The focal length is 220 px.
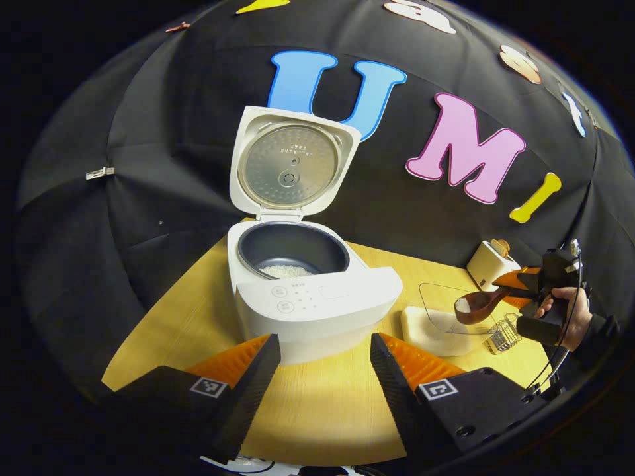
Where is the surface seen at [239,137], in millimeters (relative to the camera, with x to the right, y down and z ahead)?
(-135, -197, 311)

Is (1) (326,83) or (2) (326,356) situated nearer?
(2) (326,356)

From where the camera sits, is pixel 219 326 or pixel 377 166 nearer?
pixel 219 326

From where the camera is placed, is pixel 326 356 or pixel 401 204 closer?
pixel 326 356

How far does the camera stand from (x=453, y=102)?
0.35m

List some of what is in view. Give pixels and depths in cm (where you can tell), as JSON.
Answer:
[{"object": "dark inner pot", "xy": [285, 270], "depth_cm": 47.3}, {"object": "white rice cooker", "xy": [314, 307], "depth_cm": 21.5}, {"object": "wooden spoon", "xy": [477, 305]}]

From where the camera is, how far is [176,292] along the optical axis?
366mm

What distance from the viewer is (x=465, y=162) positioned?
1.509 feet

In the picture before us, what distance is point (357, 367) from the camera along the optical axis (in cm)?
30.8

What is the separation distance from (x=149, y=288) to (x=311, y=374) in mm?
664

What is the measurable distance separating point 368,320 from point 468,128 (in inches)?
23.12

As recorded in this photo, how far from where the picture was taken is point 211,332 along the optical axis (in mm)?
309

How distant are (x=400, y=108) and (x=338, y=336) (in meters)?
0.57

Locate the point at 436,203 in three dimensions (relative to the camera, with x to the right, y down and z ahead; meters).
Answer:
(0.368, -0.126, 0.576)

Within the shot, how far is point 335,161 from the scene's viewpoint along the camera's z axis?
42.2 cm

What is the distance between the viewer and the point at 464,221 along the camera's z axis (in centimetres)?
60.5

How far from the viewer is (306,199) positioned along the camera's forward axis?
1.548ft

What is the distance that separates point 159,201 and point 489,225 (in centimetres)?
115.6
